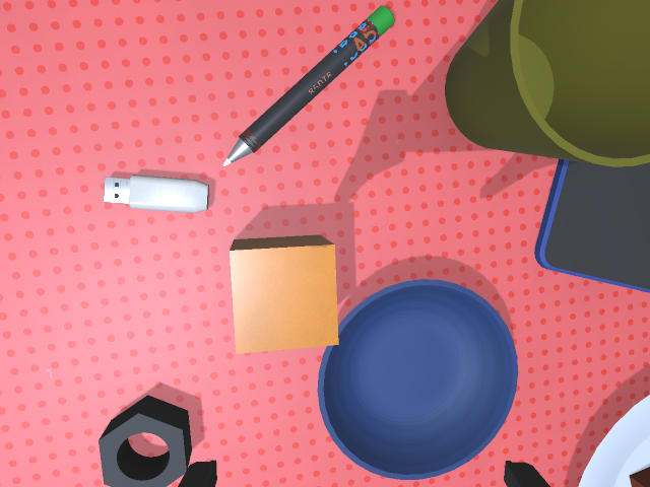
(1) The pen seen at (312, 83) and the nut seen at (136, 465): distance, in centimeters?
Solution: 20.9 centimetres.
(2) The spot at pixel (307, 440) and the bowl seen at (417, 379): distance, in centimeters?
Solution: 7.0 centimetres.
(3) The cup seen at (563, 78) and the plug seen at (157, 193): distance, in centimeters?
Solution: 21.5 centimetres.
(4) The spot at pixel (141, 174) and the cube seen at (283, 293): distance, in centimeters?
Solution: 9.5 centimetres.
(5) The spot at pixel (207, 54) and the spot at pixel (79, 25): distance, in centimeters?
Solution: 5.9 centimetres.
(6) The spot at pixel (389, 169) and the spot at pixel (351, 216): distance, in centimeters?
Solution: 3.2 centimetres.
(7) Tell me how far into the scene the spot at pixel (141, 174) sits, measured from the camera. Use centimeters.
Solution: 22.8 centimetres.
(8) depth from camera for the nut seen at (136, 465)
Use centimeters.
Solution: 23.5 centimetres.
